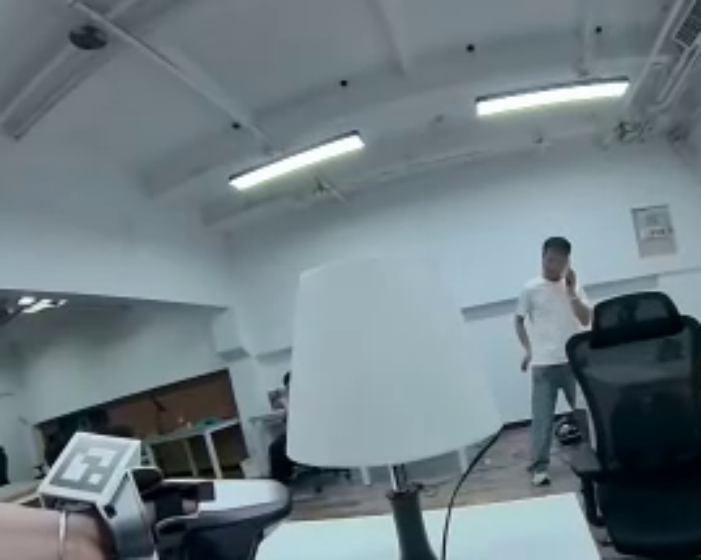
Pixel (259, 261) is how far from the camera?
5.23 m
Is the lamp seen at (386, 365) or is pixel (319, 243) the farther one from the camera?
Pixel (319, 243)
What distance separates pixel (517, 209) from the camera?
4.16 m
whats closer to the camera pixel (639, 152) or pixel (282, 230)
Pixel (639, 152)
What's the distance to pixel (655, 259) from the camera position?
3.53 m
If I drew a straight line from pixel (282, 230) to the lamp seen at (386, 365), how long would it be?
4.96 m
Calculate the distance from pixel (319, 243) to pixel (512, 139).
2.46 m
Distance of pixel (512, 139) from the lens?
3.96 m
